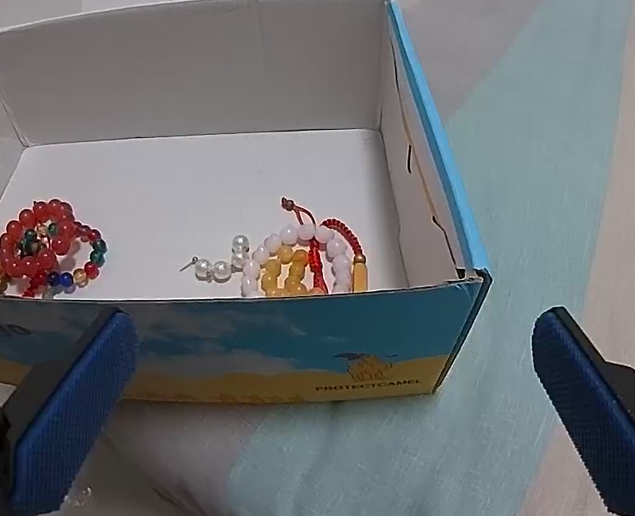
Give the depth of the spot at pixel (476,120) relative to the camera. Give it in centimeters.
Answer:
~41.3 centimeters
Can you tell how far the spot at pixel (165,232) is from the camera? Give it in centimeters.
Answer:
~33.5 centimeters
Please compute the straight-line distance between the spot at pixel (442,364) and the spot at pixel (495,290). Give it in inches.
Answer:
~3.6 inches
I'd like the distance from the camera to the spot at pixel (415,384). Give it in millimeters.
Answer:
~249 millimeters
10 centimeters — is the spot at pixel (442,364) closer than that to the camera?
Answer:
no
